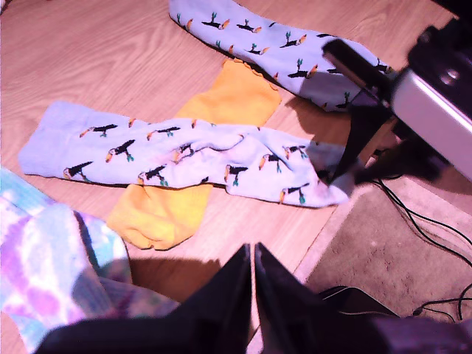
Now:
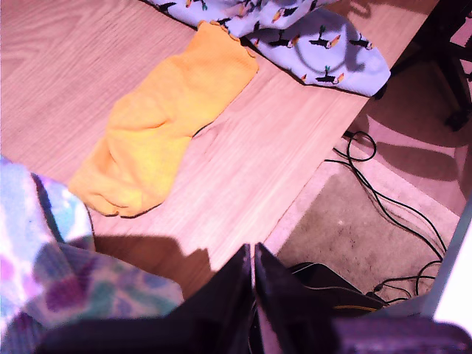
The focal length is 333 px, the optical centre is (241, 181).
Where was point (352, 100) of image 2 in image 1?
hidden
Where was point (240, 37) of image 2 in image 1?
[261, 71]
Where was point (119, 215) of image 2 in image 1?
[154, 248]
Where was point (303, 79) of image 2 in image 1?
[323, 107]
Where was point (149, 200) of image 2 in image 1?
[181, 233]
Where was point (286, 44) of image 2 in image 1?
[305, 75]
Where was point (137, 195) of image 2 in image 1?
[170, 228]
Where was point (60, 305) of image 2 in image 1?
hidden
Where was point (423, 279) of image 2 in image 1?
[466, 302]
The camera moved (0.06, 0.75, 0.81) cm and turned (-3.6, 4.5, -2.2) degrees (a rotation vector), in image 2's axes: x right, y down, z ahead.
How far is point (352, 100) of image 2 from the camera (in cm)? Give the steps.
Match in image 1: hidden, so can't triangulate
Estimated depth: about 35.5 cm
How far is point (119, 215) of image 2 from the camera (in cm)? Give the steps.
Match in image 1: (154, 248)
Lens distortion: small
With the camera's turn undone = (154, 248) rotated by (3.6, -4.5, 2.2) degrees = (124, 224)
Parallax in y = 224 - 215 = 9 px, too small to triangulate
Estimated depth: about 25.7 cm
